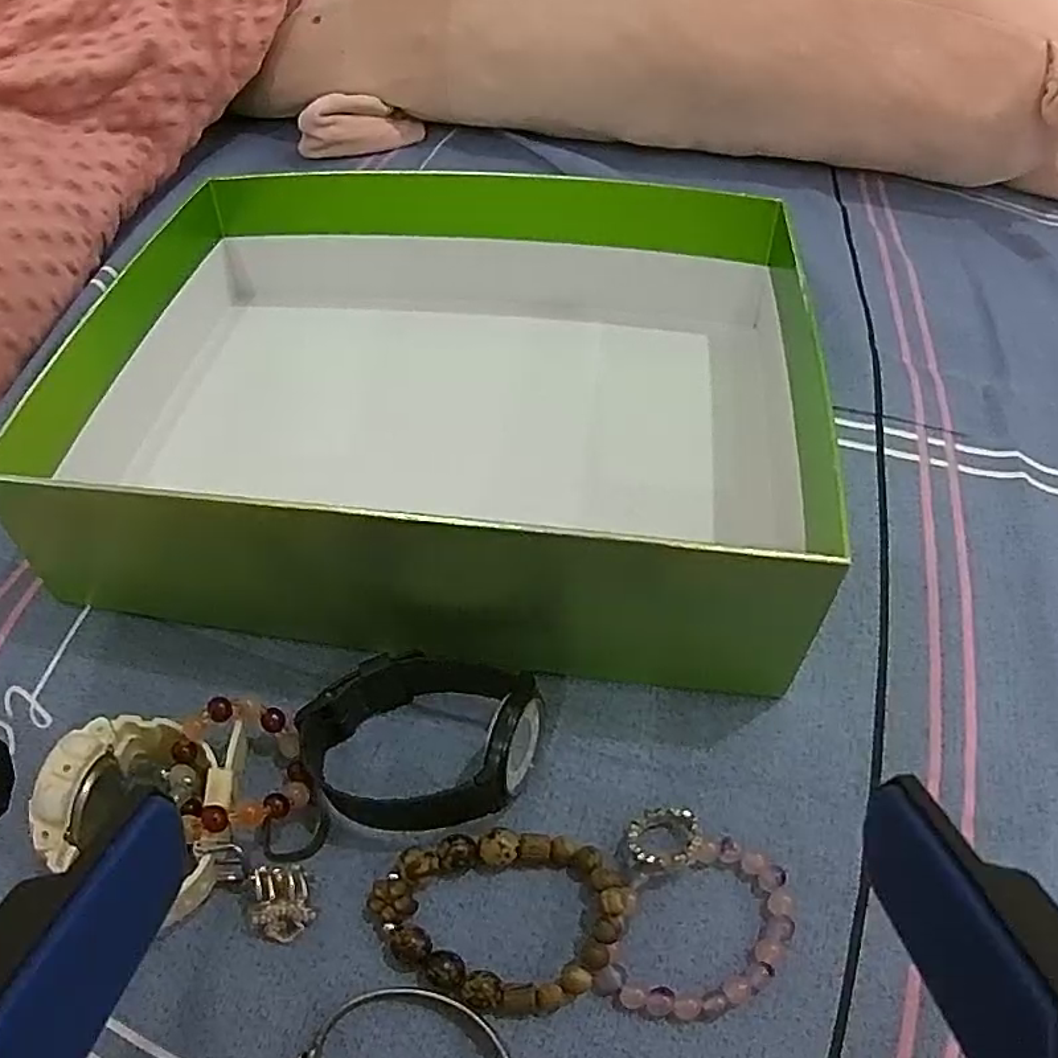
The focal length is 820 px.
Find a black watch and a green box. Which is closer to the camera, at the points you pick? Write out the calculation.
Black watch: pixel (390, 683), depth: about 25.5 cm
Green box: pixel (508, 419), depth: about 33.9 cm
Comparison: 25.5 < 33.9
Answer: black watch
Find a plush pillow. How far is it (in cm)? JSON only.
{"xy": [721, 1], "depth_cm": 41.2}
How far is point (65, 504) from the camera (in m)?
0.229
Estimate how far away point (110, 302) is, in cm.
28.9
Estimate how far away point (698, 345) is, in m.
0.368
